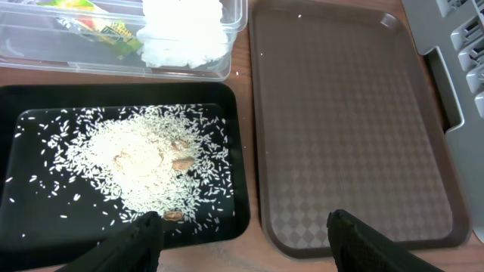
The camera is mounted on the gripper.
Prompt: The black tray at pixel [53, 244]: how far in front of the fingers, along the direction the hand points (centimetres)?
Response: 10.4 centimetres

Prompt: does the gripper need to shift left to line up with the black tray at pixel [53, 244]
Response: yep

